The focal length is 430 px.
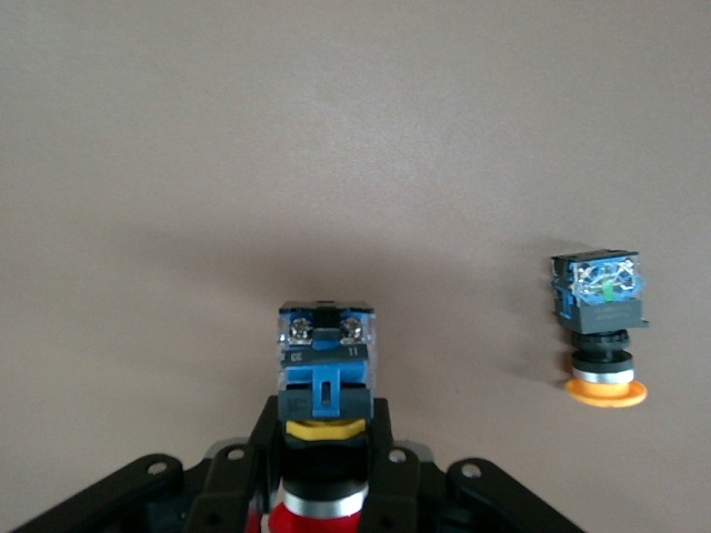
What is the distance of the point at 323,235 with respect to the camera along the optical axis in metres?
0.241

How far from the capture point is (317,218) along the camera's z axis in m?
0.240

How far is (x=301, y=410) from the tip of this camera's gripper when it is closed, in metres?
0.037

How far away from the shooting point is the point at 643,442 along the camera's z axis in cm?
25.4

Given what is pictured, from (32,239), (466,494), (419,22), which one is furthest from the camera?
(32,239)

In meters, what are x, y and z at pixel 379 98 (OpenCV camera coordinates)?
(0.011, -0.091, 0.230)

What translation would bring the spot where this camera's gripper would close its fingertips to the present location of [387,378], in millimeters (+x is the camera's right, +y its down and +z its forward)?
(28, 5, 88)

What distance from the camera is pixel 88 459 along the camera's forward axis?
0.265m

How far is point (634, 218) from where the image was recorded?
0.235 m

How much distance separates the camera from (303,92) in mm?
230

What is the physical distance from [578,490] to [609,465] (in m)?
0.024

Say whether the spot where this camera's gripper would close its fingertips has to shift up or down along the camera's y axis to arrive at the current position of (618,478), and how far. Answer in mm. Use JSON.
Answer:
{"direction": "down", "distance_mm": 67}

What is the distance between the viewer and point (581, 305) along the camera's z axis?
21.7 centimetres

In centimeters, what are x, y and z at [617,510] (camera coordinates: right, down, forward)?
(15.9, 14.8, 26.1)

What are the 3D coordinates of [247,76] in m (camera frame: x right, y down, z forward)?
(-0.060, -0.103, 0.230)

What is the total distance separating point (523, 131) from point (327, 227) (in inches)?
4.66

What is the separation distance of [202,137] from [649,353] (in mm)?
281

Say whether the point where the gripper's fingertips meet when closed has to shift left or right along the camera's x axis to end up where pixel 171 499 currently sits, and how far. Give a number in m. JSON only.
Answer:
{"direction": "left", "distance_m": 0.035}

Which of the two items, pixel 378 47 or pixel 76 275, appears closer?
pixel 378 47

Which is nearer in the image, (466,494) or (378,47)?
(466,494)

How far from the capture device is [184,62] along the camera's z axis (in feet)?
0.753

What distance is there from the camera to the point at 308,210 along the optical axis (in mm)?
239

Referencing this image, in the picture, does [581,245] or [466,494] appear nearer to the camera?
[466,494]

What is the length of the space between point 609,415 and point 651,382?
31 mm

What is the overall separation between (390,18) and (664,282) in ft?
0.688

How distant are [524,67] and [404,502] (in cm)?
22.0

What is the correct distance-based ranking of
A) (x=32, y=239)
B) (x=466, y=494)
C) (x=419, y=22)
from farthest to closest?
(x=32, y=239) → (x=419, y=22) → (x=466, y=494)
